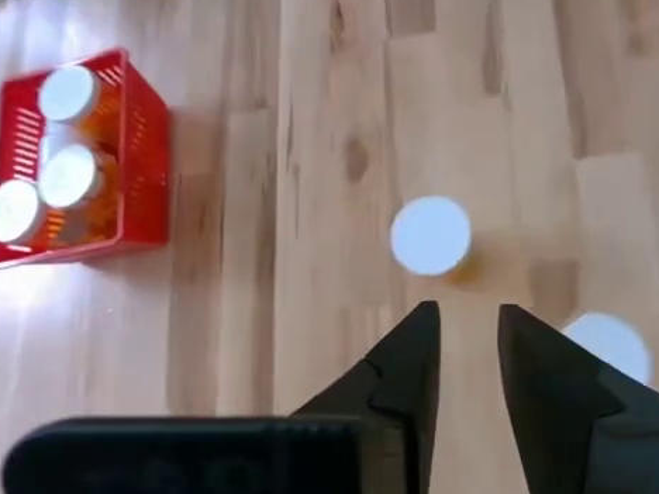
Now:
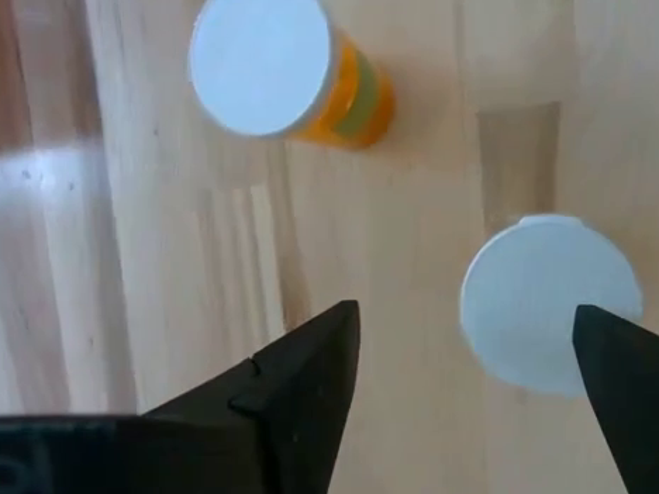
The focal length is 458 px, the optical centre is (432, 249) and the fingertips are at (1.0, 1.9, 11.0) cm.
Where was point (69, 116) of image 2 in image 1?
[252, 257]
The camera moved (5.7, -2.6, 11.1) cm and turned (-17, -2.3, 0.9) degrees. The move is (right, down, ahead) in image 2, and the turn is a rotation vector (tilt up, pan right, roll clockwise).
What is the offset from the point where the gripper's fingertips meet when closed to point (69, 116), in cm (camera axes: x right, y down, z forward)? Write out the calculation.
Same point in image 1: (252, 257)
Lens distortion: small
Corrected for the turn = (252, 257) rotated by (17, 2.3, -0.9) degrees = (266, 121)
Shift in x = 266 - 69 = 197 px
Pixels from centre = 266 - 432 = -166 px
Depth = (focal length × move right - pixels from centre × move ahead) / shift = (458 × 5.7 - (-166) × 11.1) / 197 = (2610.6 - (-1842.6)) / 197 = 4453.2 / 197 = 22.6 cm
Right of the camera ≈ -18.2 cm
Down from the camera ≈ -6.7 cm
Offset = (right, down, depth) - fingertips = (-18.2, -6.7, 22.6) - (1.0, 1.9, 11.0) = (-19.2, -8.6, 11.6) cm
If I closed now, would that point be between the fingertips? no
